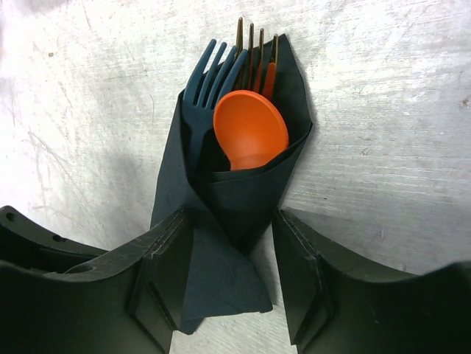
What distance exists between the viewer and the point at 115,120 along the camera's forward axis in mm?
229

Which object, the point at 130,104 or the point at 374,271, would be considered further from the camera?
the point at 130,104

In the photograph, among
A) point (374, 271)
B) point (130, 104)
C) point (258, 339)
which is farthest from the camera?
point (130, 104)

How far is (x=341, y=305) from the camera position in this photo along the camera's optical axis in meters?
0.06

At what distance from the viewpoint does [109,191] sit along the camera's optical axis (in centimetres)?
25.7

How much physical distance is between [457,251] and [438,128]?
47 mm

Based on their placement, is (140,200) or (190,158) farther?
(140,200)

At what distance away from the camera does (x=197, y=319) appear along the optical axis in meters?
0.21

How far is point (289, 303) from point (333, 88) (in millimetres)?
90

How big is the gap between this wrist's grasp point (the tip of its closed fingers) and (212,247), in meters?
0.03

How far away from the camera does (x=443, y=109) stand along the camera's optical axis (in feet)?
0.33

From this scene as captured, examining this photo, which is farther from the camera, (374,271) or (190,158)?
(190,158)

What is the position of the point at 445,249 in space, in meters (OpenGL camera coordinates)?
(0.081, -0.028, -0.110)

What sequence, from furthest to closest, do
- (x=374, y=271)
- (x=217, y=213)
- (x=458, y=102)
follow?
(x=217, y=213)
(x=458, y=102)
(x=374, y=271)

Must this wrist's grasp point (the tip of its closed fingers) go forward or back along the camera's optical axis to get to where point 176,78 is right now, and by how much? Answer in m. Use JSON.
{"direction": "forward", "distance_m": 0.029}

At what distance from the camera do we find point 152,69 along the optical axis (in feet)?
0.62

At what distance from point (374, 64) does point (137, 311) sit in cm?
11.7

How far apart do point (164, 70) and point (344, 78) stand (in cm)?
11.3

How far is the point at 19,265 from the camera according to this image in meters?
0.19

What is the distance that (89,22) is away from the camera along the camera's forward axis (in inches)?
8.83

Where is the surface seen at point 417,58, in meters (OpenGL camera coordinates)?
(0.066, 0.042, -0.103)

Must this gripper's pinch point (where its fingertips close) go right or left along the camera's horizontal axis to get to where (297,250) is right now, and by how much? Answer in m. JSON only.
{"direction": "right", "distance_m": 0.024}

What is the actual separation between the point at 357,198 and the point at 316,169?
0.073 feet

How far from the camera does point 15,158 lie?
399 mm

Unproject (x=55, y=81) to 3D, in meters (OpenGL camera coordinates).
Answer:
(-0.174, 0.092, -0.279)

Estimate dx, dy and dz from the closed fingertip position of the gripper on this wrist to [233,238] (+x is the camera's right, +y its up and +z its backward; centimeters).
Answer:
(0.3, -1.5, -0.6)

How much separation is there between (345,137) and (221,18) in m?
0.09
